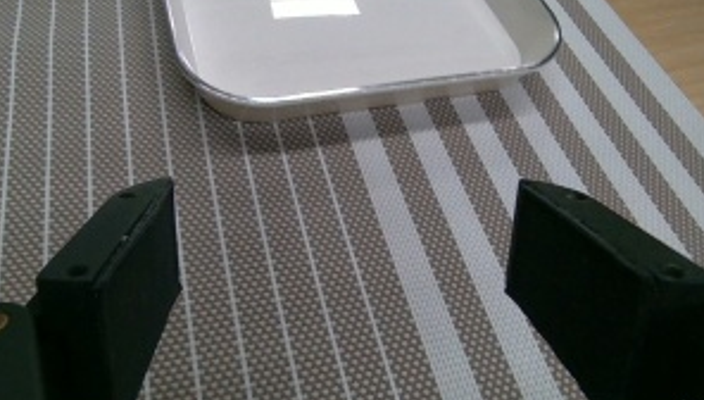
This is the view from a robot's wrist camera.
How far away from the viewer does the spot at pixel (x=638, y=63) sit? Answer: Approx. 23.8 centimetres
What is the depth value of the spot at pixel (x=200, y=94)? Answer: Approx. 17.1 centimetres
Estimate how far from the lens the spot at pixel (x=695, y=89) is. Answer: Approx. 23.4 centimetres
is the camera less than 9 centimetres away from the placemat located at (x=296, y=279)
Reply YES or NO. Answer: NO
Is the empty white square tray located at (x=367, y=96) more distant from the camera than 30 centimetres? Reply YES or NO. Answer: NO
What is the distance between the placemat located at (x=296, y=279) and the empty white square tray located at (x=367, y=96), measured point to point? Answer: Approx. 7.0 centimetres
